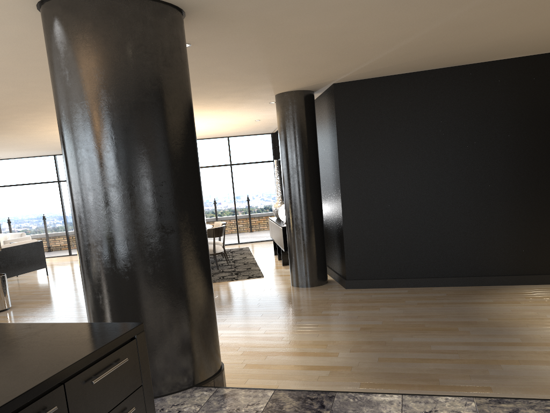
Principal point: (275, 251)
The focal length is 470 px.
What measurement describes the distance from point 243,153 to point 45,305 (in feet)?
21.2

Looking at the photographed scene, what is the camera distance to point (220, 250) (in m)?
8.92

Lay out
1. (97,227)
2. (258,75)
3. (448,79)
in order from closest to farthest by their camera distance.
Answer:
1. (97,227)
2. (258,75)
3. (448,79)

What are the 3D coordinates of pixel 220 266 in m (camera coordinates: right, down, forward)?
(-1.05, 0.28, 9.15)

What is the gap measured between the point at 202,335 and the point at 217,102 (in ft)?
14.6

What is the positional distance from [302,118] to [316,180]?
0.87m

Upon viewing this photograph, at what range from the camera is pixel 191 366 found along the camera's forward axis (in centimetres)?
325

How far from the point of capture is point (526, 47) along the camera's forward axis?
5091mm

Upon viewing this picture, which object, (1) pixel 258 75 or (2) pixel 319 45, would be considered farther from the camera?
(1) pixel 258 75

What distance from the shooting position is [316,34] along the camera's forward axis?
3962 mm

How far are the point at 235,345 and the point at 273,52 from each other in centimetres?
281

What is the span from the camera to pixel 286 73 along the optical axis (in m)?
5.35

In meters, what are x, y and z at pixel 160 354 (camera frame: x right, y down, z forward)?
(-0.75, 0.67, 3.13)

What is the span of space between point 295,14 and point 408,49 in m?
1.78

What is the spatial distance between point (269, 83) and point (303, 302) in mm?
2747

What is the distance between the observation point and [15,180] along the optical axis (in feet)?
41.5

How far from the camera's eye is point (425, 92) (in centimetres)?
587

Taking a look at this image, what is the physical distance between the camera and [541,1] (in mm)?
3625

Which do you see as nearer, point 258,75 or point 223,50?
point 223,50

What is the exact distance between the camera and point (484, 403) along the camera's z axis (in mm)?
2690

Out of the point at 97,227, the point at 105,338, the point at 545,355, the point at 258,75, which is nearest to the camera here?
the point at 105,338

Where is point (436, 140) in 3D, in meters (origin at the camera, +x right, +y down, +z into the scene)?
(2.02, -1.40, 5.93)

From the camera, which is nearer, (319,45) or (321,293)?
(319,45)
